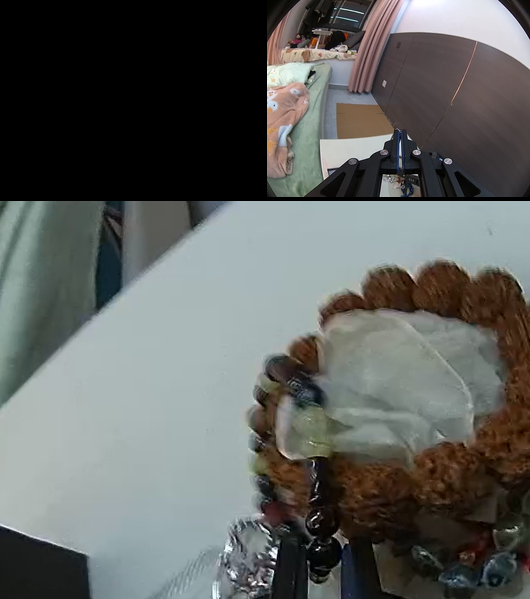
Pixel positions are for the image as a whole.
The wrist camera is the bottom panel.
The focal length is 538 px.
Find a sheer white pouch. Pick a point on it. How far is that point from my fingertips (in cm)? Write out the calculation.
Where the fingertips would meet: pixel (322, 568), depth ≈ 12.9 cm
Sheer white pouch: pixel (408, 378), depth ≈ 13.2 cm
Ahead = object depth − fingertip depth = 13.2 − 12.9 = 0.3 cm
Right of the fingertips ≈ 2.1 cm
Down from the fingertips ≈ -4.7 cm
Total distance = √(ahead² + right² + down²) = √(0.3² + 2.1² + (-4.7)²) = 5.2 cm
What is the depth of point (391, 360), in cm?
13.5
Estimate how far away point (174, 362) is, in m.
0.237
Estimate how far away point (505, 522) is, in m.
0.121
